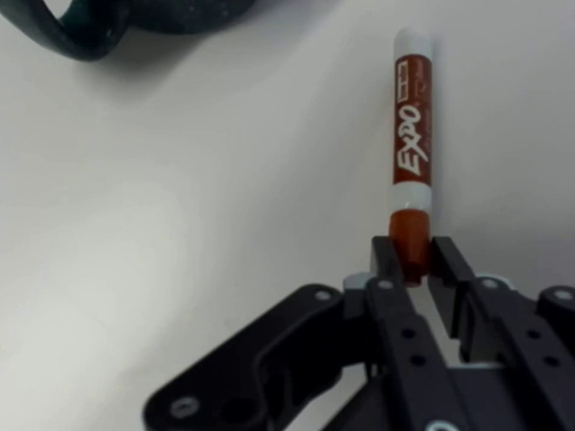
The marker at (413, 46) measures 15 millimeters across.
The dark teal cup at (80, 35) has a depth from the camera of 181 millimeters.
